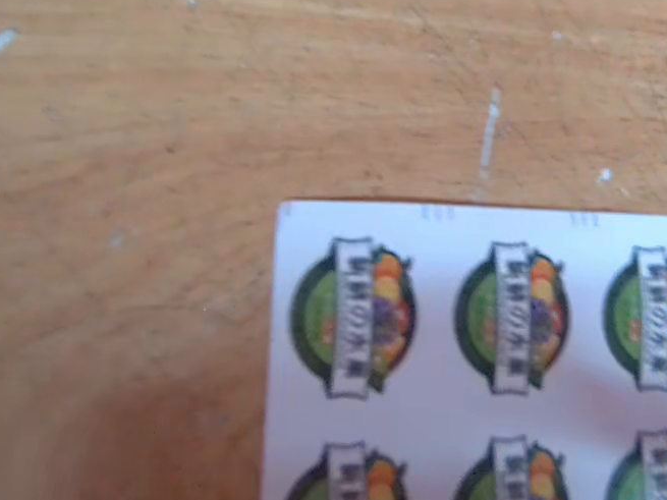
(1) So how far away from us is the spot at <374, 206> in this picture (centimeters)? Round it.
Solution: approximately 11 centimeters
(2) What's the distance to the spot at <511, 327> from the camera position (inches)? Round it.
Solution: approximately 4 inches
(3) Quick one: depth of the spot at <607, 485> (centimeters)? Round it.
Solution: approximately 11 centimeters
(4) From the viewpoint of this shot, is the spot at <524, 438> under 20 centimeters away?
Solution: yes
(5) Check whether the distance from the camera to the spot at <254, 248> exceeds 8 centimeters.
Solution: yes
